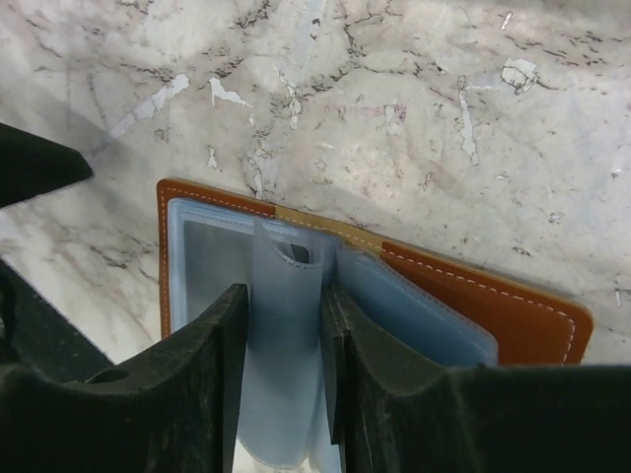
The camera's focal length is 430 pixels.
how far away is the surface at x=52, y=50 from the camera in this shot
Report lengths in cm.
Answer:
20.1 centimetres
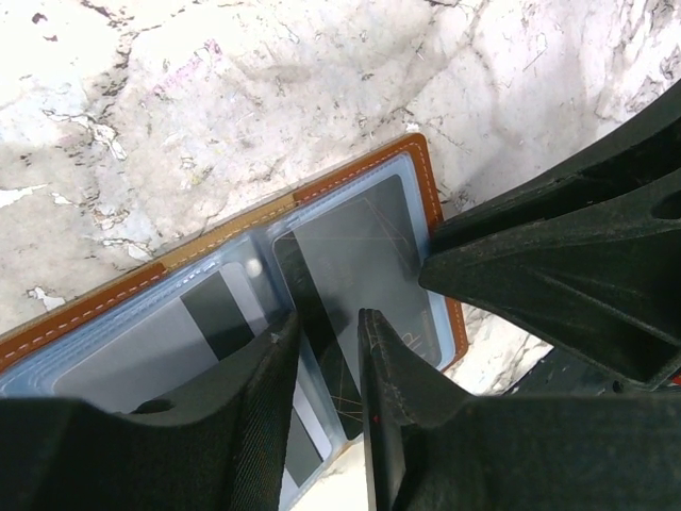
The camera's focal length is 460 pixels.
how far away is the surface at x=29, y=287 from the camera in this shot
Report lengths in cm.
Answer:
11.3 centimetres
